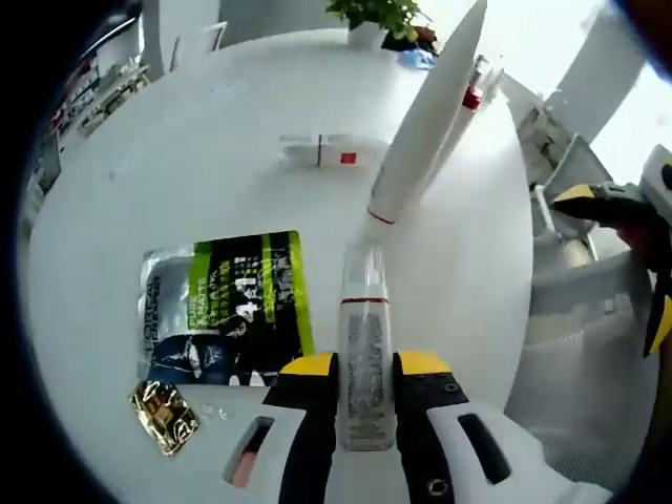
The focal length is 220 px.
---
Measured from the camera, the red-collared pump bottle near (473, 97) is 4.1 inches away.
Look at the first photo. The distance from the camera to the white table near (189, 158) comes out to 7.6 inches.
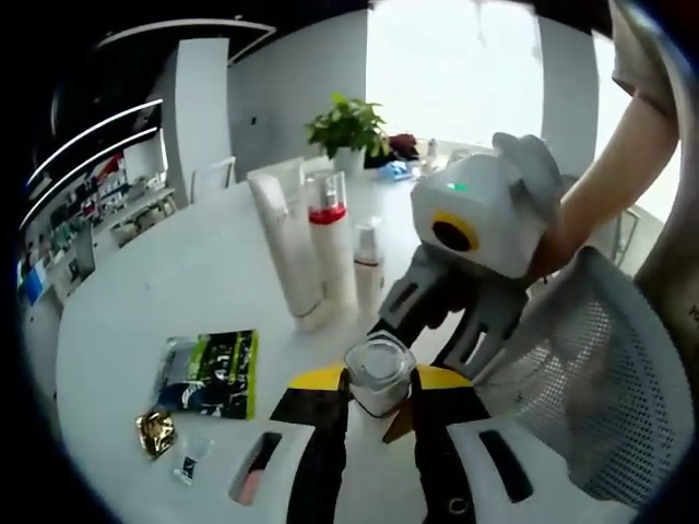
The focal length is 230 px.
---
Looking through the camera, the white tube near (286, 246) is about 7.5 inches away.
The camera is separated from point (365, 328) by 10.5 inches.
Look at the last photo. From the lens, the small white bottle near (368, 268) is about 9.2 inches away.
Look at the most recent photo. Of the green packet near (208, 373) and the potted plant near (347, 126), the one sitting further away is the potted plant.
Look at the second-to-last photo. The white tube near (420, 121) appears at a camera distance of 3.3 inches.
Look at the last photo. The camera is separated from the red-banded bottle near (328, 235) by 9.0 inches.
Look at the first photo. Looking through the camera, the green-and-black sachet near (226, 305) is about 5.6 inches away.
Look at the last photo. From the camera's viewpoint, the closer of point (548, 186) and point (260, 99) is point (548, 186).
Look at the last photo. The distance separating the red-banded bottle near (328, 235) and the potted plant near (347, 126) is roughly 31.3 inches.
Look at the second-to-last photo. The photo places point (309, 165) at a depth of 8.5 inches.
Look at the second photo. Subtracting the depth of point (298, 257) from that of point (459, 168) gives -4.0 inches.
